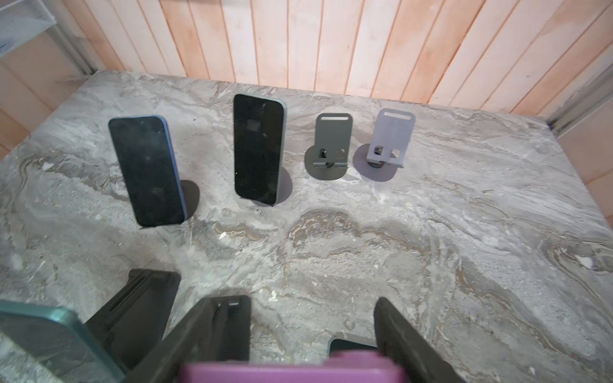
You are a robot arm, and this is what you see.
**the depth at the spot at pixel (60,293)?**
301 mm.

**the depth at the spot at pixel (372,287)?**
304 mm.

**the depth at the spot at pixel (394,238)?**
340 mm.

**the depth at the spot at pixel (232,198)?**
378 mm.

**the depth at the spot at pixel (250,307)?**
291 mm.

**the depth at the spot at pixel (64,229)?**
350 mm.

